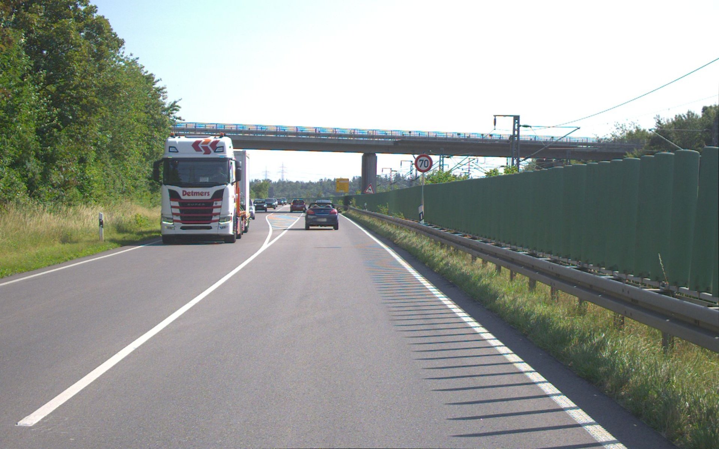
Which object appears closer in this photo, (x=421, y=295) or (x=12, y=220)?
(x=421, y=295)

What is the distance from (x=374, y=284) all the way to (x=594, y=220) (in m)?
7.80

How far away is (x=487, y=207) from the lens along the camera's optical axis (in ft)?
87.5

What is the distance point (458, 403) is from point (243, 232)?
117 ft

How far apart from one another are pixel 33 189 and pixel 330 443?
118 feet

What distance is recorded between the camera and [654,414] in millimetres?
9046

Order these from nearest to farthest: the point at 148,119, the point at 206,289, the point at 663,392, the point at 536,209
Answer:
the point at 663,392, the point at 536,209, the point at 206,289, the point at 148,119

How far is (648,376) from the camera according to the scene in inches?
402

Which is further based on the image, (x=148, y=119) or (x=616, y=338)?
(x=148, y=119)

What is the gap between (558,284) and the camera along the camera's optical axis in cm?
1594

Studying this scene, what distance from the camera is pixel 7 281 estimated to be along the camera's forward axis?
76.3 ft

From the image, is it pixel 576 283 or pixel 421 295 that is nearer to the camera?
pixel 576 283

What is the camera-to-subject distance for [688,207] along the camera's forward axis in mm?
11241

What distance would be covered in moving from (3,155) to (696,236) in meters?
32.8

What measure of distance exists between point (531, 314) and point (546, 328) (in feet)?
4.32

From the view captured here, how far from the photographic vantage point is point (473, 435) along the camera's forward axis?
8317mm

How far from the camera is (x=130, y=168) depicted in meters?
68.3

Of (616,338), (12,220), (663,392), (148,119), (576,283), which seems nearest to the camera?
(663,392)

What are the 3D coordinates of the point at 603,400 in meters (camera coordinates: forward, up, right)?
(9.77, -1.37, 1.88)

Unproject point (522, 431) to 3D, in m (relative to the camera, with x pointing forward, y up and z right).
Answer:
(8.38, -1.38, 1.08)

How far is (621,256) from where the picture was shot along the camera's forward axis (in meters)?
13.8

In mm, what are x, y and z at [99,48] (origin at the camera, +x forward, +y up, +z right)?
(49040, 6526, -9855)

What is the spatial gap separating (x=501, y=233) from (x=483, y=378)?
1357 cm
